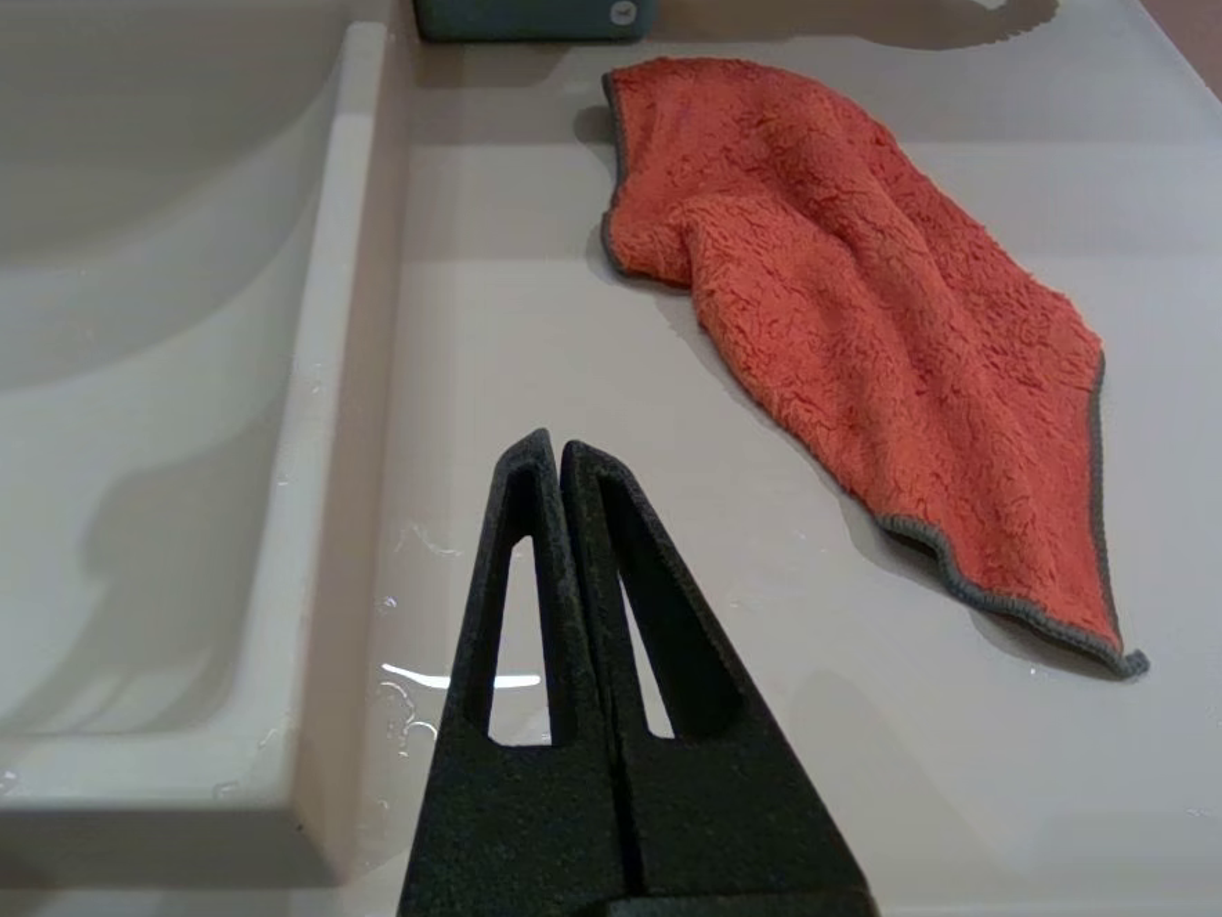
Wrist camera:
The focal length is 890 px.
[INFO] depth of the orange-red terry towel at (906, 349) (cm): 29.6
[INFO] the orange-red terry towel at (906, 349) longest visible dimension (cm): 24.6
